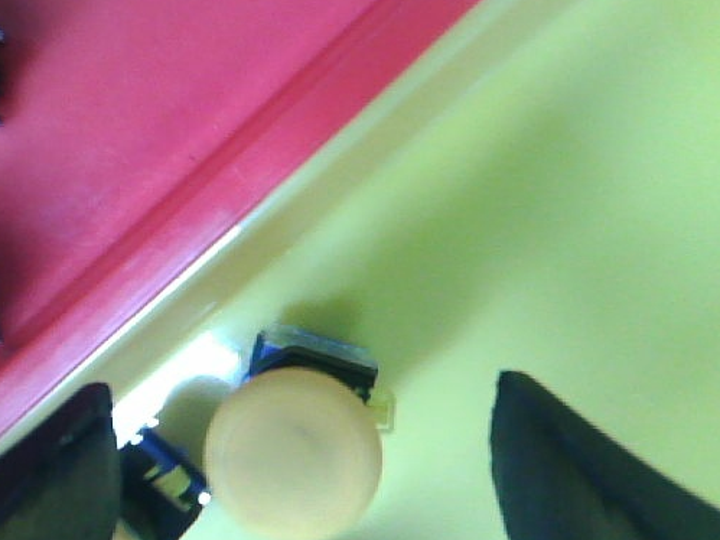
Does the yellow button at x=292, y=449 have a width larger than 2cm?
Yes
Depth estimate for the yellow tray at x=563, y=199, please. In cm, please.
About 21.9cm
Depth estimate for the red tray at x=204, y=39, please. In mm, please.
About 223mm
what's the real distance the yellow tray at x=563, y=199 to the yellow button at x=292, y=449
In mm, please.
About 120mm
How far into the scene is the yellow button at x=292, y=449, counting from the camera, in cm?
About 15.2cm
